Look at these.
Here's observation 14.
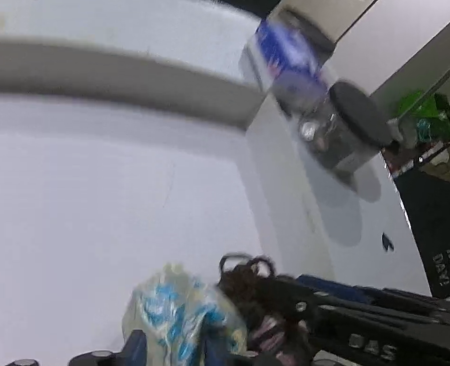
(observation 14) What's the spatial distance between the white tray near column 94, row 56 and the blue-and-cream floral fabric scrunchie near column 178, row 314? Somewhere around 227 millimeters.
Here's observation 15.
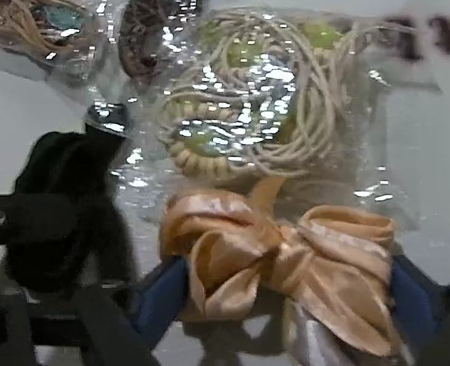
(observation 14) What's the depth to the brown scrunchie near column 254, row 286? That's 220 millimeters.
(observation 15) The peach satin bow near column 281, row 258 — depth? It's about 130 millimeters away.
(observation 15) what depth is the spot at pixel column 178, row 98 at It's 181 millimeters away.
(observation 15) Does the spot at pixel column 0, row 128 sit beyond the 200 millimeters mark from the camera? yes
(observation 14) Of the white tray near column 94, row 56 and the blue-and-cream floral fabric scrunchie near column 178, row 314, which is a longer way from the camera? The white tray sits farther back.
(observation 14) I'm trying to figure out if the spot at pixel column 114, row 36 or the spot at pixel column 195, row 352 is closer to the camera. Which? The spot at pixel column 195, row 352 is in front.
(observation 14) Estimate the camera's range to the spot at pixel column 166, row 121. Around 322 millimeters.
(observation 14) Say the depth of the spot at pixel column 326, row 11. Its depth is about 1971 millimeters.
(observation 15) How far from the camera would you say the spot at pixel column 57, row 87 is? I'd estimate 242 millimeters.
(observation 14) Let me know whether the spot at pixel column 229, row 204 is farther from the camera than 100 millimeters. yes
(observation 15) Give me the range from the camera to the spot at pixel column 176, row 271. Estimated at 125 millimeters.
